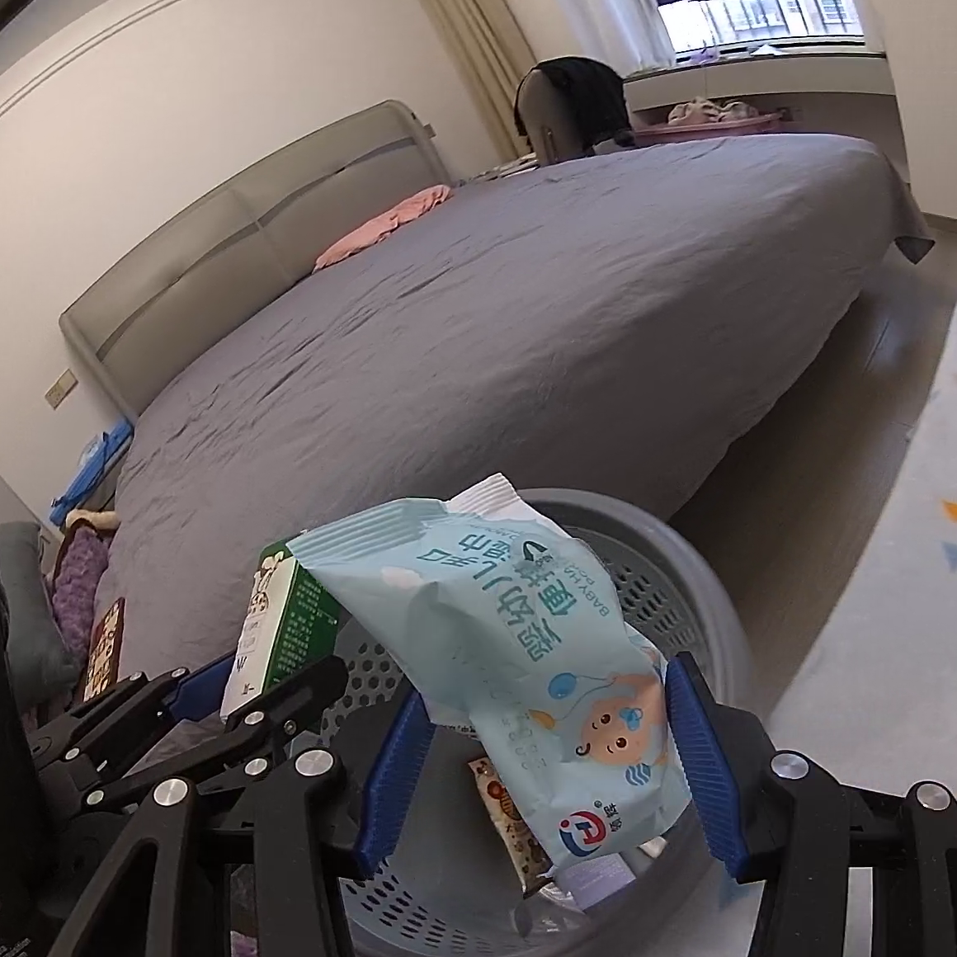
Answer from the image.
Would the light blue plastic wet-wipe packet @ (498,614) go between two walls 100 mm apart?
Yes.

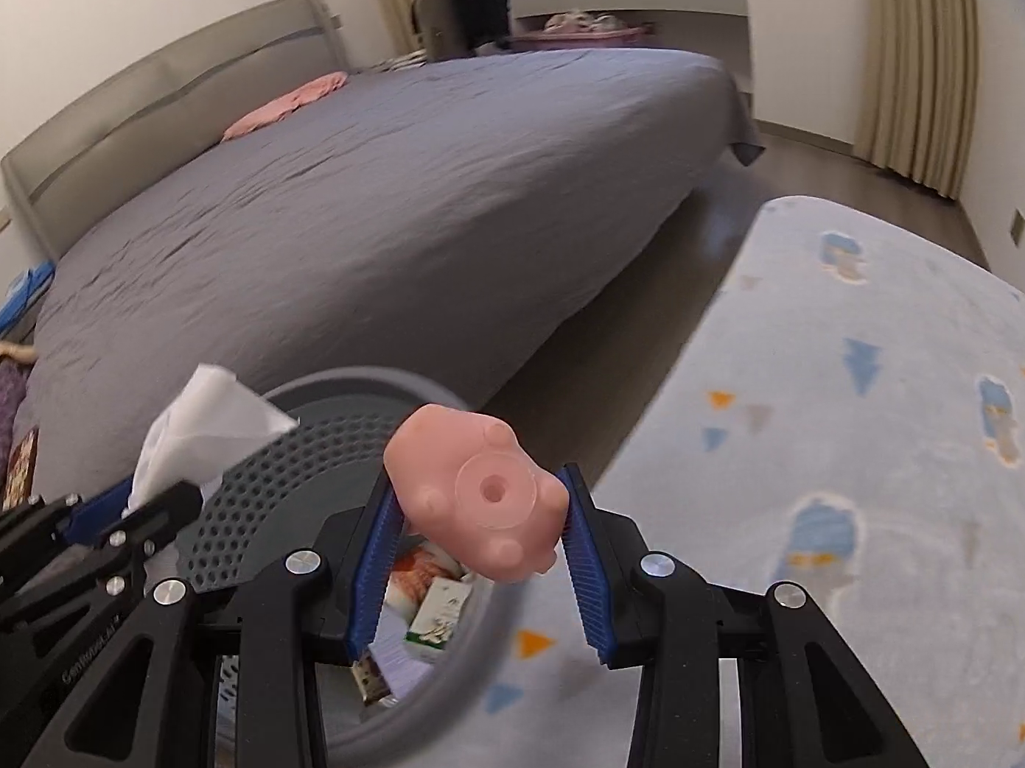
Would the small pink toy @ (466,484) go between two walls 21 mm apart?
No.

